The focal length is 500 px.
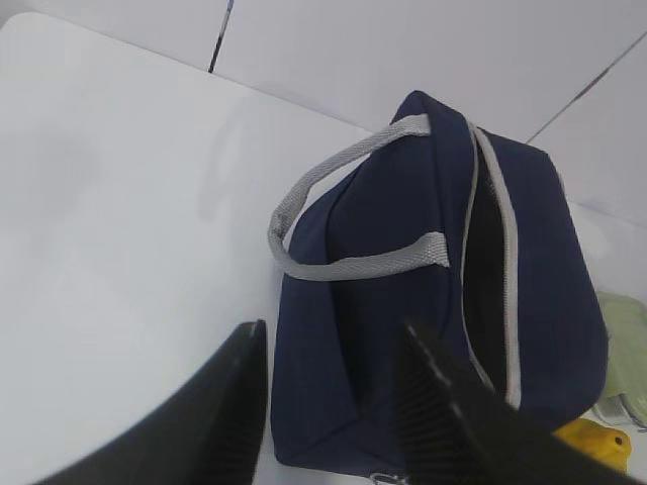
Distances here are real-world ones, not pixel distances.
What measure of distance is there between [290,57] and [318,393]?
370 millimetres

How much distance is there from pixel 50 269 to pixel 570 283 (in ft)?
1.166

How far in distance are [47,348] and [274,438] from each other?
0.561 ft

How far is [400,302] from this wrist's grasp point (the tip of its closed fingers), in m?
0.159

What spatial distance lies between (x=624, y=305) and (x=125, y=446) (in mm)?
632

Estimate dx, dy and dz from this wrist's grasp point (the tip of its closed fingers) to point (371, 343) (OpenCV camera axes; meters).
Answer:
(0.025, 0.032, 0.167)

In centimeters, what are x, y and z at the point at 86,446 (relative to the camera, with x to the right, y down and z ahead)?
(-15.2, 14.1, 32.2)

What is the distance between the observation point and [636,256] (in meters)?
0.729

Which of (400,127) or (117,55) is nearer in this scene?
(400,127)

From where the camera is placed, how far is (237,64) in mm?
553

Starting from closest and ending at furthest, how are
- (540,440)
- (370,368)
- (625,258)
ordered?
(540,440)
(370,368)
(625,258)

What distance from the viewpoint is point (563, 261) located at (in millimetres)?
298

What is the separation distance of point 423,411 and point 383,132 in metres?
0.247

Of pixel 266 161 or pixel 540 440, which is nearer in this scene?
pixel 540 440

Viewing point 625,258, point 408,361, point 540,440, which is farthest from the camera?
point 625,258

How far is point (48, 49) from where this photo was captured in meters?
0.484

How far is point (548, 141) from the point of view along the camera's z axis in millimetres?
638

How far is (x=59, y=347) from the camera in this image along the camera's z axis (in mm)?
346

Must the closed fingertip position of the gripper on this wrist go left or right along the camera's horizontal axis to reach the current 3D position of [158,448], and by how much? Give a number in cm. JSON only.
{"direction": "left", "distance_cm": 2.5}

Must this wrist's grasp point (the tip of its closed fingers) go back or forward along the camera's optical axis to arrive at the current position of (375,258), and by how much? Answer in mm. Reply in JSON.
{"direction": "forward", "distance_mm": 167}

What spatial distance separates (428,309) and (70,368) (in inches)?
9.77

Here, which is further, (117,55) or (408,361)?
(117,55)

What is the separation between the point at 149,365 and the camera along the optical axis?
364mm

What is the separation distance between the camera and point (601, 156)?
0.654 meters

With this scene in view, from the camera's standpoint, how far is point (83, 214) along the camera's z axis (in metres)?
0.406

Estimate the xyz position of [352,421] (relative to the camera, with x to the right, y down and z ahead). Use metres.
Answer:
(0.016, 0.111, 0.283)

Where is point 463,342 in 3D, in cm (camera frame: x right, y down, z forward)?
(7.0, 5.8, 25.1)
